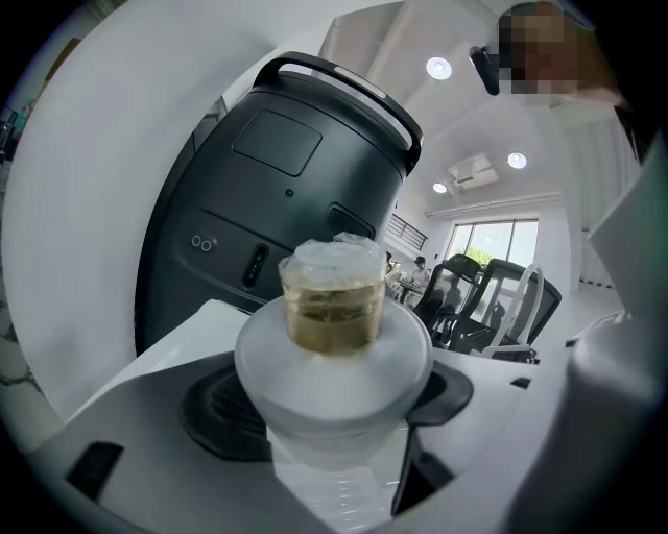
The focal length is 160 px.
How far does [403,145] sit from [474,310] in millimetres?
825

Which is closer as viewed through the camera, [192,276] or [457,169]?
[192,276]

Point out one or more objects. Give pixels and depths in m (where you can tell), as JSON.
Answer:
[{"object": "bottle", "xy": [334, 314]}, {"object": "dark grey machine", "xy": [282, 188], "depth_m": 0.266}]

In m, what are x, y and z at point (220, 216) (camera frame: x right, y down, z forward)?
(-0.203, -0.093, 0.245)

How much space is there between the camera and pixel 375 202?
1.095 ft

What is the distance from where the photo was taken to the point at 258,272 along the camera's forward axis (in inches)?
10.96

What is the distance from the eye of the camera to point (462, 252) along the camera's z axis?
4.703 meters

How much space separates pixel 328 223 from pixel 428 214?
730.4cm

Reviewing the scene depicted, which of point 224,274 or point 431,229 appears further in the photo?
point 431,229

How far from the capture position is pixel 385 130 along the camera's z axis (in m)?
0.302

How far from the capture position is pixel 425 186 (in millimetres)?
5671

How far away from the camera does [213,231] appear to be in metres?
0.245

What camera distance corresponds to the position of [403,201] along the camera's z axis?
570.4cm

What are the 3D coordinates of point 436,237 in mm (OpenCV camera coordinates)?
(4279, -1239, 5724)

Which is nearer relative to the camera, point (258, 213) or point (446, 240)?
point (258, 213)

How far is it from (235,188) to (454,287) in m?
1.487

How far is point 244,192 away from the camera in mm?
250

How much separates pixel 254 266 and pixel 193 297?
141 millimetres
